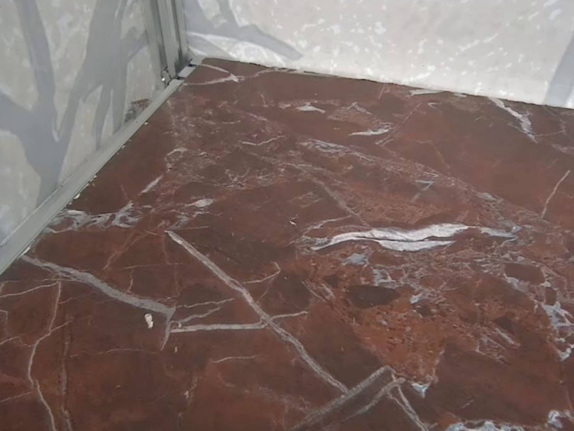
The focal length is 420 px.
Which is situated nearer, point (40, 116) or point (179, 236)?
point (179, 236)

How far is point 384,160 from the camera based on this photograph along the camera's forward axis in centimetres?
32.5

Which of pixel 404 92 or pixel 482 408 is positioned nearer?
pixel 482 408

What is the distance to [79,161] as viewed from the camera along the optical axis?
39.0 cm

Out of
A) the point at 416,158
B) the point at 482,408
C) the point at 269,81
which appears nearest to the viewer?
the point at 482,408

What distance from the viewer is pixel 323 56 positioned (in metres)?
0.451

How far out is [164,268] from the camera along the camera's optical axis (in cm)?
24.5

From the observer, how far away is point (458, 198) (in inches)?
11.72

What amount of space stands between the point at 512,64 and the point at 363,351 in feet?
1.058

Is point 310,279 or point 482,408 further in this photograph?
point 310,279

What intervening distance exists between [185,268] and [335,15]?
297 millimetres

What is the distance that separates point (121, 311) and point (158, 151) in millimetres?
141

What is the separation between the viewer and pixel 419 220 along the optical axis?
11.05 inches

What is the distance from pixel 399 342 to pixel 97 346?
15.4 centimetres

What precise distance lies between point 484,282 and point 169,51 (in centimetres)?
39.0

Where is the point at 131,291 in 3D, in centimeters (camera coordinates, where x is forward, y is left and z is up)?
(23.2, 8.9, -4.1)

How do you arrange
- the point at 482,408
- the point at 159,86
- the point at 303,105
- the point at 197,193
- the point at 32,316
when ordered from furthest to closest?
the point at 159,86, the point at 303,105, the point at 197,193, the point at 32,316, the point at 482,408

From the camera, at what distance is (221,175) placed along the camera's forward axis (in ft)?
1.012

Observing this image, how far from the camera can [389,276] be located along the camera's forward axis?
0.247 m

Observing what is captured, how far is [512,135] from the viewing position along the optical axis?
35.1 centimetres

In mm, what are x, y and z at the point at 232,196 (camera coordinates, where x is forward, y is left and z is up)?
(291, 39, 12)

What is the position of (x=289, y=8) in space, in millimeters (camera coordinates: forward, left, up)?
(432, -1, 194)

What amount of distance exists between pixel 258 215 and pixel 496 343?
0.491ft
